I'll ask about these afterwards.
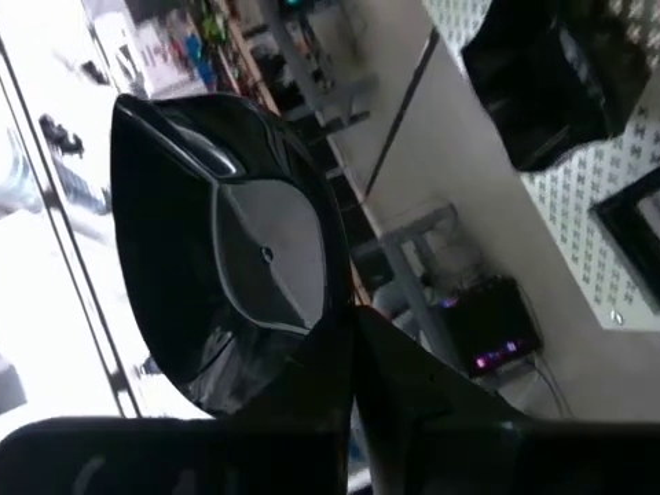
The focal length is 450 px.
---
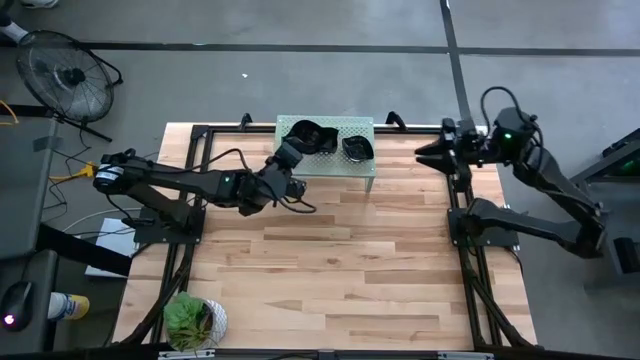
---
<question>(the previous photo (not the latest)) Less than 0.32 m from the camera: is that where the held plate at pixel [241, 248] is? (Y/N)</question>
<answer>Y</answer>
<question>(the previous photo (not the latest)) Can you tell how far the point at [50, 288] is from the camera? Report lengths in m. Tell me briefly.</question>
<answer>Looks like 2.60 m.</answer>
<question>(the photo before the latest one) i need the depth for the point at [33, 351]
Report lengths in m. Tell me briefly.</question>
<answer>Maybe 2.39 m.</answer>
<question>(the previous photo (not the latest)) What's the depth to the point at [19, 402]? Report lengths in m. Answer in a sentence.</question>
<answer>The point at [19, 402] sits about 2.24 m away.</answer>
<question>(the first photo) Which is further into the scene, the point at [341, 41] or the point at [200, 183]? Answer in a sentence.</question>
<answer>It would be the point at [341, 41].</answer>
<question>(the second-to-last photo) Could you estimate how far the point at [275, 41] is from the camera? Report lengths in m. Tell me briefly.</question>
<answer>Looks like 3.35 m.</answer>
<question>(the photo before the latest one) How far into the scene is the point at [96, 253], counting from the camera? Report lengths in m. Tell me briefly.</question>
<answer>2.96 m, roughly.</answer>
